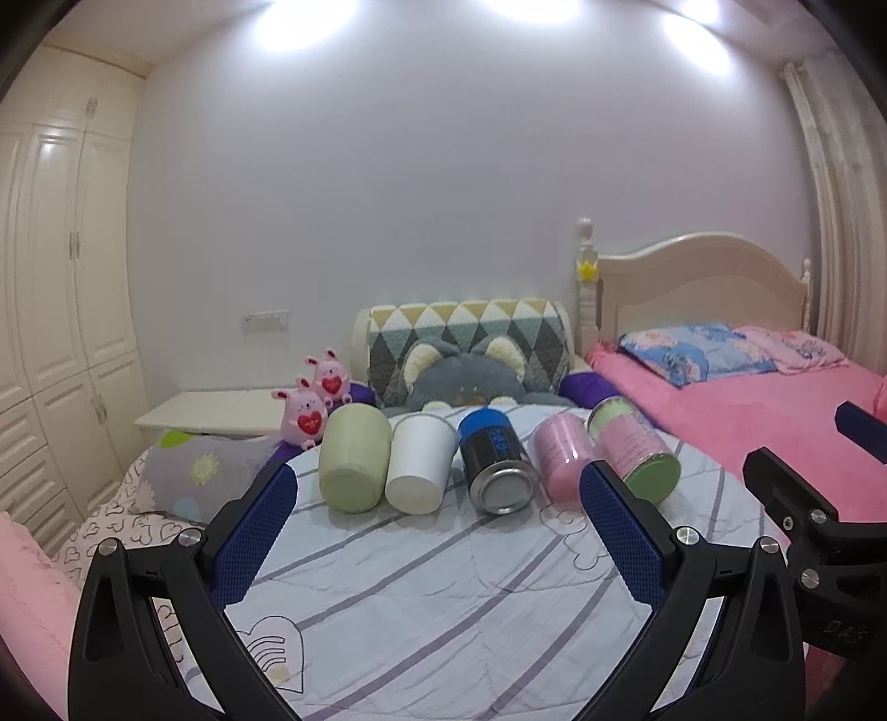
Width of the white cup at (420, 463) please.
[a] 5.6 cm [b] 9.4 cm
[a] 5.6 cm

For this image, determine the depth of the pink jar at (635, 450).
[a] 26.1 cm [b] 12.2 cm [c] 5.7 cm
[a] 26.1 cm

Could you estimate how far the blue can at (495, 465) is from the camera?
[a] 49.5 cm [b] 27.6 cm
[b] 27.6 cm

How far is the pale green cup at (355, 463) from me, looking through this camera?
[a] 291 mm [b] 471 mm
[a] 291 mm

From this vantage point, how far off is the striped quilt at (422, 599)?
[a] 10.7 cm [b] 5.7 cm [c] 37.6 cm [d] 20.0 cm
[d] 20.0 cm

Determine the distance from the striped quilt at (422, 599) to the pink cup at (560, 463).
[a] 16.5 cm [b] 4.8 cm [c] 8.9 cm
[a] 16.5 cm

